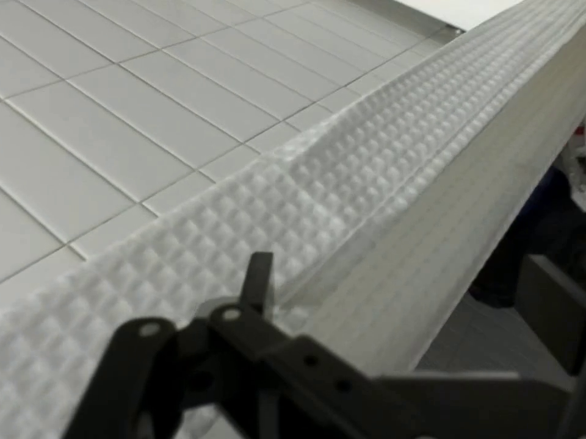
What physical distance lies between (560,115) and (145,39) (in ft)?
1.867

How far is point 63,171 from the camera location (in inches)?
18.09

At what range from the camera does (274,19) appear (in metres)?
0.796

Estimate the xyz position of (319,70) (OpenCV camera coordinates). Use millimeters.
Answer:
(41, -229, 684)

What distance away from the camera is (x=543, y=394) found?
88 mm

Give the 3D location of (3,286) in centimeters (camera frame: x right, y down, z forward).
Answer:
(-22.6, 5.3, 36.3)

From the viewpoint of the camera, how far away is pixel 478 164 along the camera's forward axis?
27.8 centimetres

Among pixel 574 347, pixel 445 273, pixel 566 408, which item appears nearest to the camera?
pixel 566 408

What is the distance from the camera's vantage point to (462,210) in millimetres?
248

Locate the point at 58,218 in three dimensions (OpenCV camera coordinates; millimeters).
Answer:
(-212, -1, 417)

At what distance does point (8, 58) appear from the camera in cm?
58.0

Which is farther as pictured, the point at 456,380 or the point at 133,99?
the point at 133,99

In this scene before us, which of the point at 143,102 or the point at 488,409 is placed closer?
the point at 488,409

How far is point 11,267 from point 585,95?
50.6cm

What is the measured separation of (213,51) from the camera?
0.684 meters

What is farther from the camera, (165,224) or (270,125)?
(270,125)

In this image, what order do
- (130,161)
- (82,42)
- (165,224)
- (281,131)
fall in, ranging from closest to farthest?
(165,224) → (130,161) → (281,131) → (82,42)

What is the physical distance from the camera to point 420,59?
750mm

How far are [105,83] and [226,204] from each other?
47.7 cm

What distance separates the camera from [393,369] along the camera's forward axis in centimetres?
18.6

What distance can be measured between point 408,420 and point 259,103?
0.562 m

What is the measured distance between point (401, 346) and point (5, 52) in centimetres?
63.0

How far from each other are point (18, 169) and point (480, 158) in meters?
0.424
